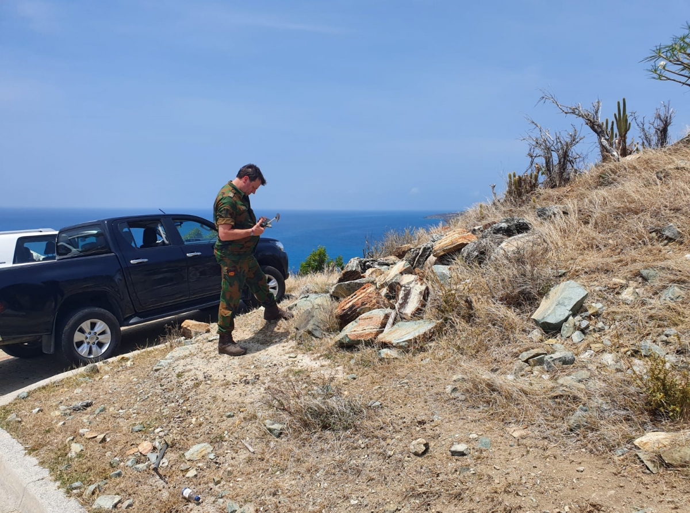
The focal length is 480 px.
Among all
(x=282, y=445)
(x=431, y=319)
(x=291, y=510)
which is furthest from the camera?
(x=431, y=319)

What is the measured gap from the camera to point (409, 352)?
471cm

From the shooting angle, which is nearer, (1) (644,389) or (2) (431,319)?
(1) (644,389)

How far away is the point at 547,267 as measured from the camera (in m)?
5.14

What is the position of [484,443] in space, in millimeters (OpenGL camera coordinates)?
(936, -1256, -3221)

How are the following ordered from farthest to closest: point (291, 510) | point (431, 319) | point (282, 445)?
point (431, 319) → point (282, 445) → point (291, 510)

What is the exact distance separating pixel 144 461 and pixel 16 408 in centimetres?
237

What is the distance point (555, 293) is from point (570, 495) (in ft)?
7.85

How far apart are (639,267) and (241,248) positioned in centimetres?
423

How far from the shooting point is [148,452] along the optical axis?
12.8ft

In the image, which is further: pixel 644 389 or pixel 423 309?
pixel 423 309

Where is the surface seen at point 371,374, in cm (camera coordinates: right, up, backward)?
(25, -110, -450)

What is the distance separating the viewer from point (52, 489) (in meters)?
3.62

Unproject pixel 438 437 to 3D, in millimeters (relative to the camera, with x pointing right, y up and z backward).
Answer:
(660, -1277, -3391)

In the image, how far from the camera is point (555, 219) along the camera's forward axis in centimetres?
627

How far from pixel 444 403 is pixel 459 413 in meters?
0.18

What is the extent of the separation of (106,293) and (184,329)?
3.83 feet

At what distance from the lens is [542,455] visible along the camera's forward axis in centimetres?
301

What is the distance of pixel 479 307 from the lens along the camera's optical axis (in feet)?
15.8

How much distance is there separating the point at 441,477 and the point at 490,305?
7.32ft

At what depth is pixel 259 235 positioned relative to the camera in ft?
17.9

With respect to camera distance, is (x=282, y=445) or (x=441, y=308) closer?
(x=282, y=445)

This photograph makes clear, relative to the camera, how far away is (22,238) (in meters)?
8.26
